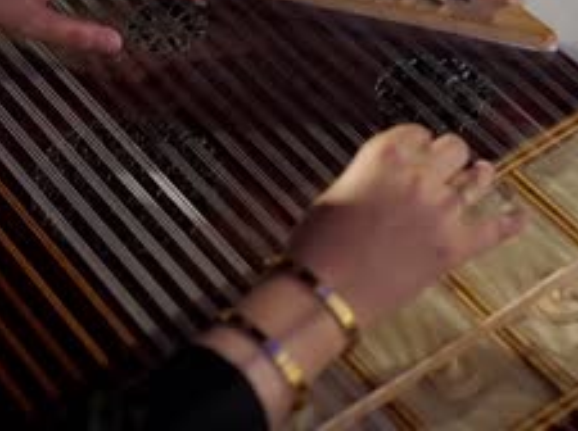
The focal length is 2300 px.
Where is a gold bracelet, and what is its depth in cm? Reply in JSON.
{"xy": [271, 355], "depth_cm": 112.0}
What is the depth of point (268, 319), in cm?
112.7
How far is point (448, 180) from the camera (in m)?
1.194
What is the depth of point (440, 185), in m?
1.187
